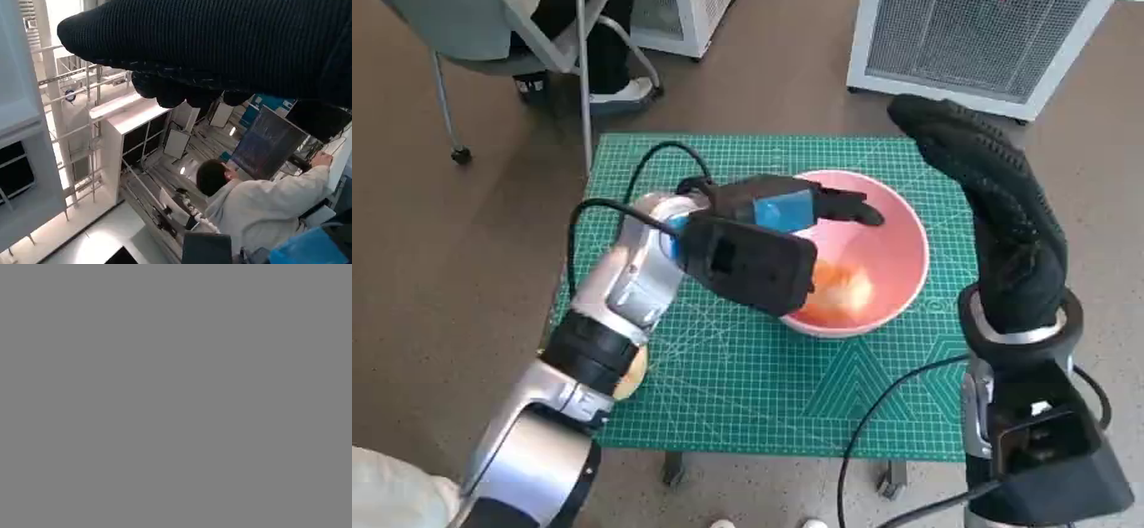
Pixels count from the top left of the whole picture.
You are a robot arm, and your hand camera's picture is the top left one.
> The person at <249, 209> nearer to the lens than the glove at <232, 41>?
No
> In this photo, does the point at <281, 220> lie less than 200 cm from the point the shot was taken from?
Yes
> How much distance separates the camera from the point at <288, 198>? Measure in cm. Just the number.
90.9
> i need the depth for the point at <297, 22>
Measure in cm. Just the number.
5.1
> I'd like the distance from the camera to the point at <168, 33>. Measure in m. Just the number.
0.063
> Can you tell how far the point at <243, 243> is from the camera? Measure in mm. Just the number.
936
